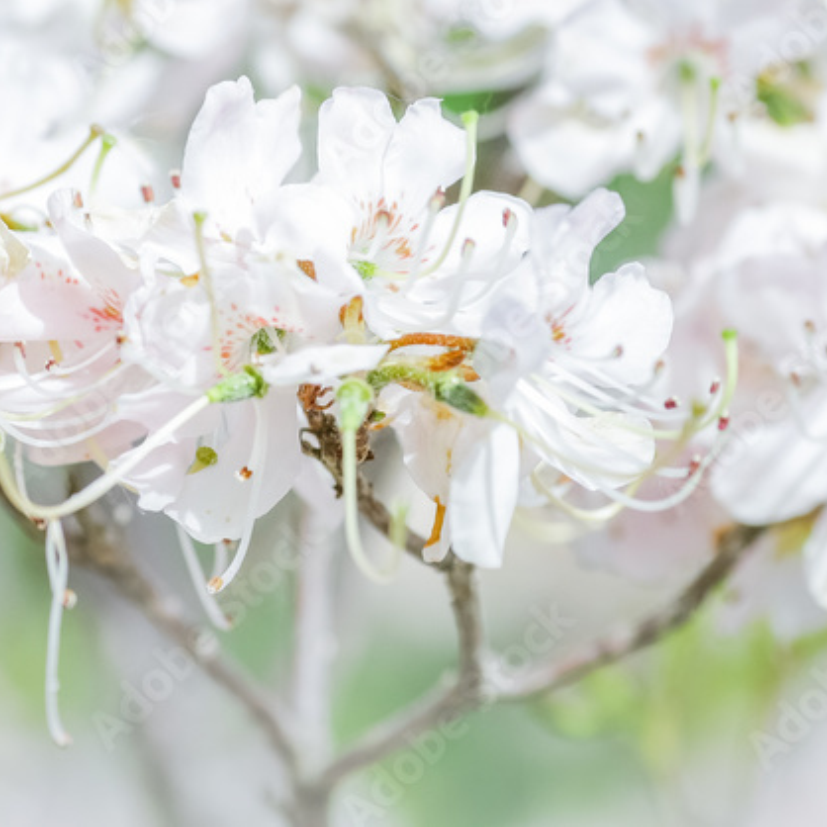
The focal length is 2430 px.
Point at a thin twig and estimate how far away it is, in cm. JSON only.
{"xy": [642, 628], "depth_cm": 32.0}
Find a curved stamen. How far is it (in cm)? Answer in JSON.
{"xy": [56, 610], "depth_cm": 28.7}
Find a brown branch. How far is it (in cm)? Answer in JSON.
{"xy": [167, 622], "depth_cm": 32.6}
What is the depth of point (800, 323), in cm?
31.3
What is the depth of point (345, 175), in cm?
27.3
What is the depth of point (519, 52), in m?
0.341
